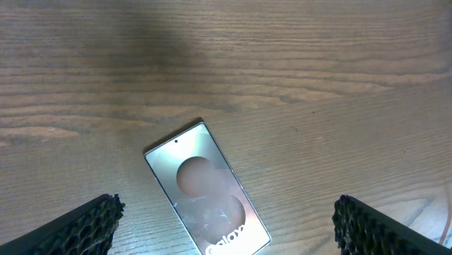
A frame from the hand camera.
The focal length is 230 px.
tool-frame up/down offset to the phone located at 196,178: 9.1 centimeters down
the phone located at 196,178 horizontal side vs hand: Left
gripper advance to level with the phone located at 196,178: 13.5 centimeters
